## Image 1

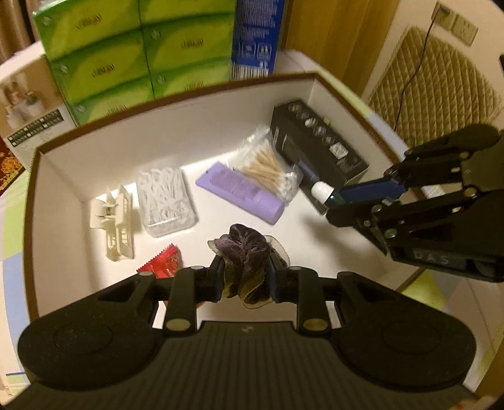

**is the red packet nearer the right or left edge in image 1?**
left

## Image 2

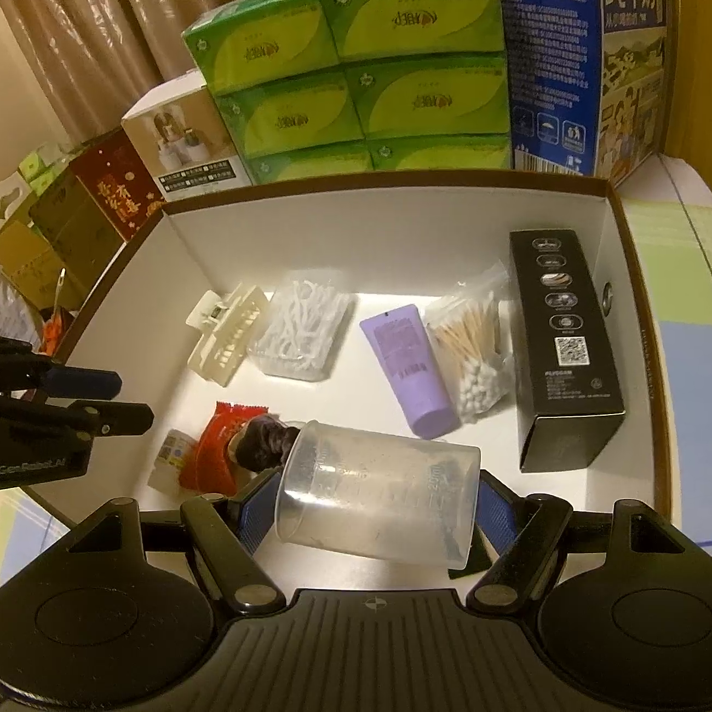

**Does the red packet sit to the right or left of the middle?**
left

